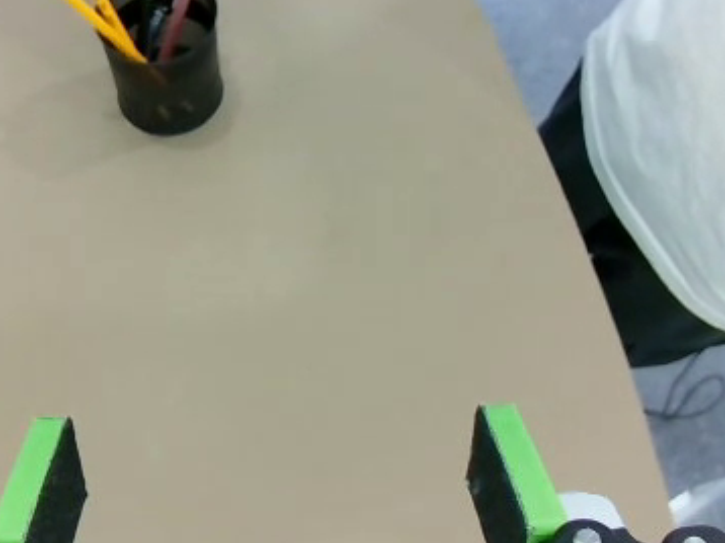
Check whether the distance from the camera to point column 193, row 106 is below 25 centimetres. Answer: No.
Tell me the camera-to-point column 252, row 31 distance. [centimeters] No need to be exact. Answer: 57 centimetres.
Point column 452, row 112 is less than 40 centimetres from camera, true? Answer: No.
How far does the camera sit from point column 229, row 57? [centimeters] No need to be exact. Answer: 56 centimetres.
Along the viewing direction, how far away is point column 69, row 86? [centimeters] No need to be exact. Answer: 53 centimetres.
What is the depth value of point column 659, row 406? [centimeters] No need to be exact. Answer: 151 centimetres.
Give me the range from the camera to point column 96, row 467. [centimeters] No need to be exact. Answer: 45 centimetres.
